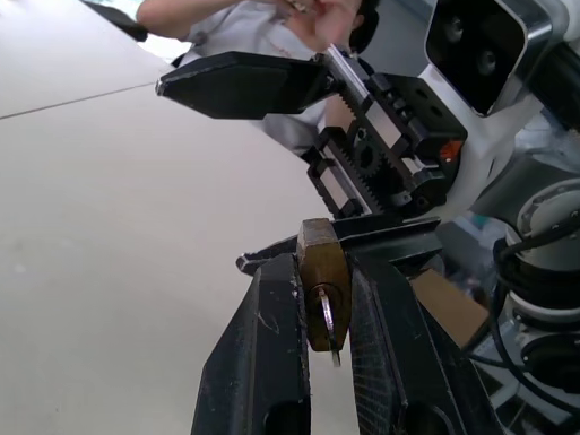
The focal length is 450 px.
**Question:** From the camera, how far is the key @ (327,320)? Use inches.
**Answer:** Approx. 3.6 inches

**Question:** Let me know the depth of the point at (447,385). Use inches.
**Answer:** Approx. 2.5 inches

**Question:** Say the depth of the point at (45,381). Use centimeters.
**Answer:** Approx. 18.5 centimeters

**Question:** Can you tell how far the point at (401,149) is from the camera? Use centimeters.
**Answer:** Approx. 16.5 centimeters

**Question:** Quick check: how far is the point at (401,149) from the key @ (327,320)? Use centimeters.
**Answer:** Approx. 9.3 centimeters

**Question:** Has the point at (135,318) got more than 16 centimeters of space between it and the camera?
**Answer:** Yes

